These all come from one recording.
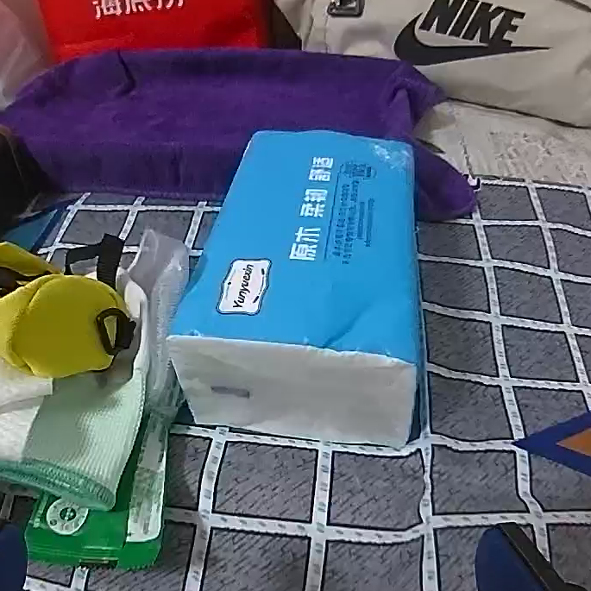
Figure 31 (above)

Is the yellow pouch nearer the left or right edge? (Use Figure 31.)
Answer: Left.
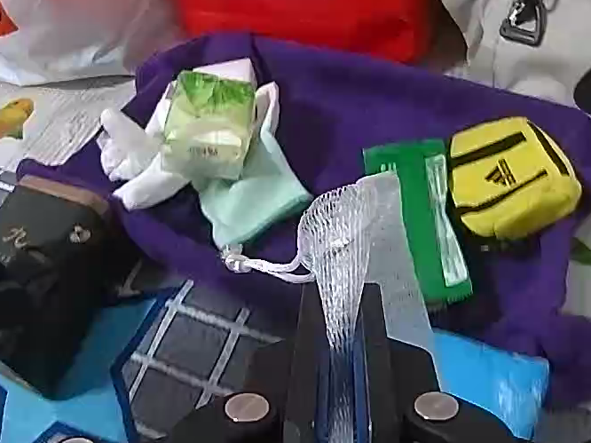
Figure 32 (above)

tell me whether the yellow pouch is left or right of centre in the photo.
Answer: Right.
